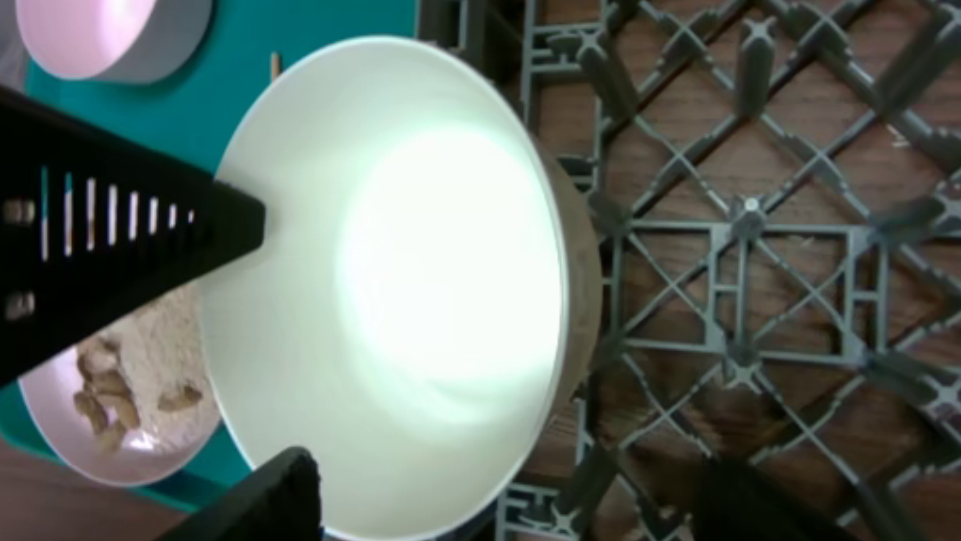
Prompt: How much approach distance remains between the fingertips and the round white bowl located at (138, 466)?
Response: 20.5 centimeters

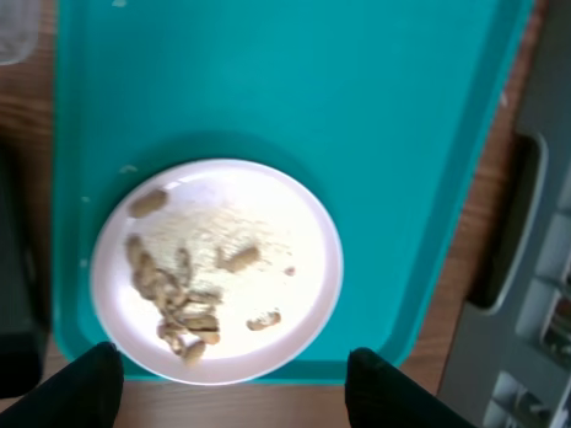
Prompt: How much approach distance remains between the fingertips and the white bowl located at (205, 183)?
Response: 20.0 centimeters

